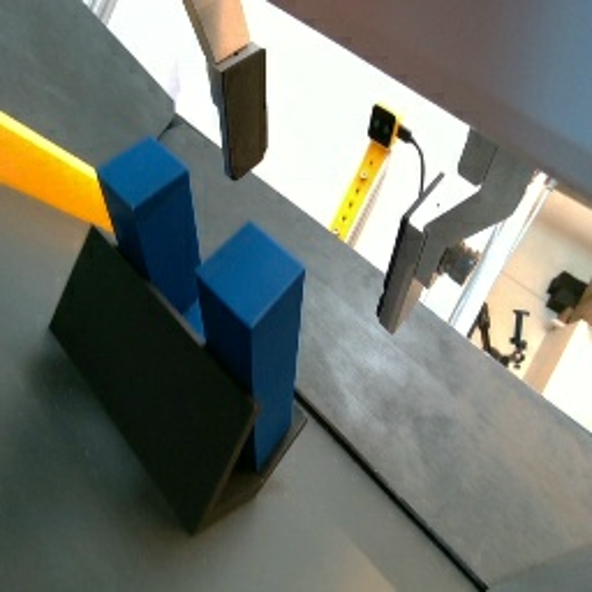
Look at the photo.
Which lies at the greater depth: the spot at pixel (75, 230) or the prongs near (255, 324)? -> spot at pixel (75, 230)
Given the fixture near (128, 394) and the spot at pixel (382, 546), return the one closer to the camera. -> fixture near (128, 394)
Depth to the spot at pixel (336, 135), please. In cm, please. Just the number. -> 66.1
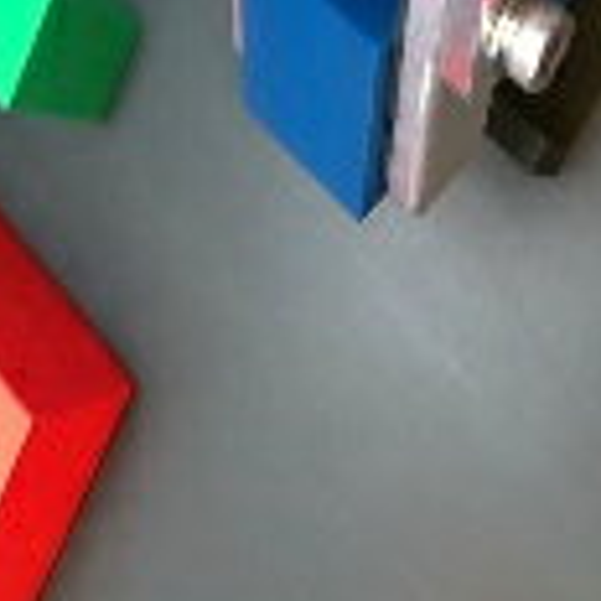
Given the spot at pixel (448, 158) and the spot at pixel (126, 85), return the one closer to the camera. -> spot at pixel (448, 158)
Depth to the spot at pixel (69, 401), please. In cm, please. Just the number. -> 24.4
